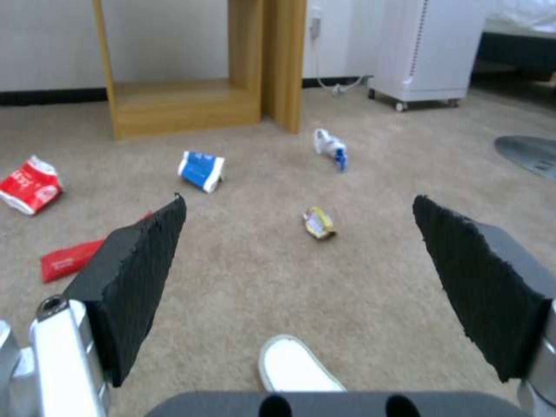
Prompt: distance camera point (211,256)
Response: About 0.577 m.

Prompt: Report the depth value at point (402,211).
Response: About 0.751 m.

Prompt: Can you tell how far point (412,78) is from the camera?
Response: About 1.470 m.

